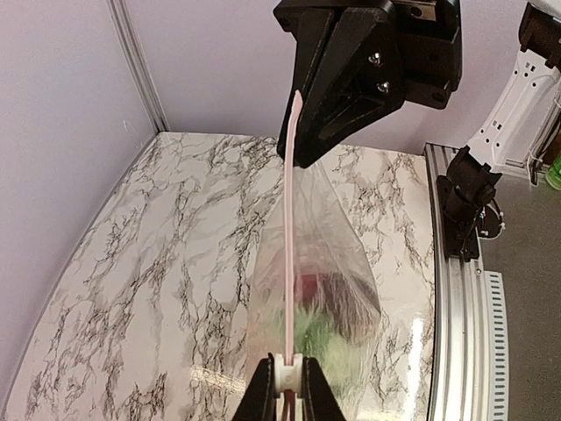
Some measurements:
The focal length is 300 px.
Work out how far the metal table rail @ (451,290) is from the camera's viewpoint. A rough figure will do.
approximately 42 cm
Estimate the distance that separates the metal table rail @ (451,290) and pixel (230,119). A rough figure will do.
approximately 64 cm
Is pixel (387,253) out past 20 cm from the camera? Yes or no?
yes
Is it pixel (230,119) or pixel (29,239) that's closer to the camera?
pixel (29,239)
